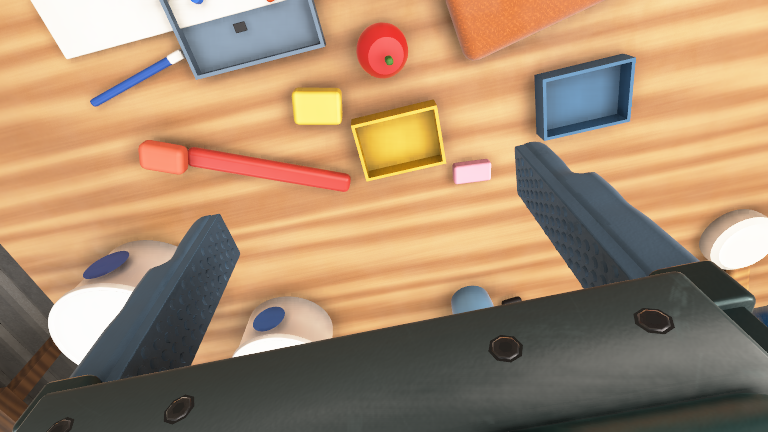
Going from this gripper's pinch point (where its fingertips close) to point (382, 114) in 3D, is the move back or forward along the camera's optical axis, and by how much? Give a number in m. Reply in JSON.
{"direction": "forward", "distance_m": 0.361}

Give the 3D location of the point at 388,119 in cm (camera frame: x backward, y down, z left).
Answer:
(-50.2, -12.1, -0.6)

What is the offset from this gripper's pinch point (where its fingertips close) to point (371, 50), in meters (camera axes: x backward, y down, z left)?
(-0.284, -0.175, 0.008)

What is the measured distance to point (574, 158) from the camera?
57.0 cm

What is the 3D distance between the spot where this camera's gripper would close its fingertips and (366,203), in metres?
0.442

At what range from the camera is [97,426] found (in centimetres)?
6.3

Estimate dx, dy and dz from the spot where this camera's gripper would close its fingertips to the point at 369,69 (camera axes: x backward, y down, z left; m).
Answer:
(-0.301, -0.161, 0.011)

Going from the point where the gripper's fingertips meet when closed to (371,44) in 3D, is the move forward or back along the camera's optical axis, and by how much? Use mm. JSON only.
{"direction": "forward", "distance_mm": 282}

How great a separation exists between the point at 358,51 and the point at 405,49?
53 mm

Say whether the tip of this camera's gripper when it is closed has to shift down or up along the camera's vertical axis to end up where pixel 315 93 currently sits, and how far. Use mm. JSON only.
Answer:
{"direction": "up", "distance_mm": 143}

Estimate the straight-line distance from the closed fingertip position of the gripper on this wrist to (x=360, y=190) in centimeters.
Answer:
43.2

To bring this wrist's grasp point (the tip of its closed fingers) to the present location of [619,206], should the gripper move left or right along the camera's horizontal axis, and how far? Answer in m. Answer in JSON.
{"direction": "right", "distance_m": 0.064}

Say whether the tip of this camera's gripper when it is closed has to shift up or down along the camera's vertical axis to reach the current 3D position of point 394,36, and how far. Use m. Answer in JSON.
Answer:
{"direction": "up", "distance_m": 0.190}

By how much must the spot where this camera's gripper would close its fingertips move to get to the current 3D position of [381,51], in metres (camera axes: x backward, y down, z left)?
(-0.286, -0.175, -0.003)

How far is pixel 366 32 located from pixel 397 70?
0.053 m

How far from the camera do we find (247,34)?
0.468 metres

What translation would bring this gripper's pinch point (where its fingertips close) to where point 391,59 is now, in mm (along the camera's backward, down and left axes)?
(-271, -160, -14)

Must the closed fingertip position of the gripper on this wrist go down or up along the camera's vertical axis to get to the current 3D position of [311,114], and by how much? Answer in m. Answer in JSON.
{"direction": "up", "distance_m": 0.120}

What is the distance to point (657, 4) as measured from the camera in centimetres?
47.3

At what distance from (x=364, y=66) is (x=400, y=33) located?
0.053 metres
